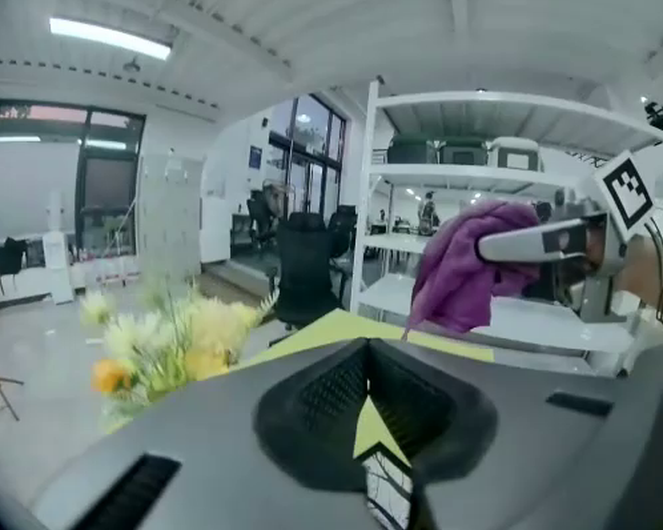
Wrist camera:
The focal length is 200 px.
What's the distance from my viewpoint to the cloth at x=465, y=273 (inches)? 6.9 inches
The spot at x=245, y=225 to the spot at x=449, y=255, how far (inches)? 165.4 inches
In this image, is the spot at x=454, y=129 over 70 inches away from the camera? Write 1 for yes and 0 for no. 0
